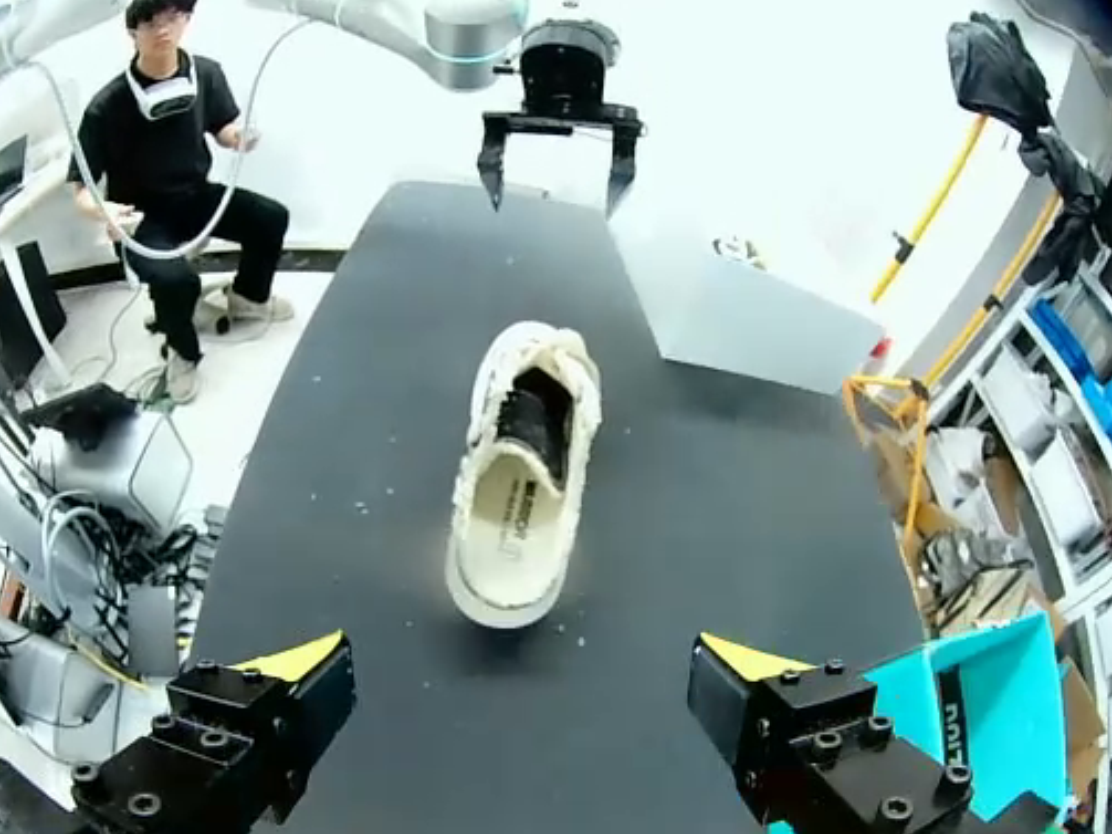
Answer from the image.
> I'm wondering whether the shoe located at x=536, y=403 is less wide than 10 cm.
yes
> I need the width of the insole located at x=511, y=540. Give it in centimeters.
roughly 5.7 cm
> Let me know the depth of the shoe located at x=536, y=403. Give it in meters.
roughly 0.329 m
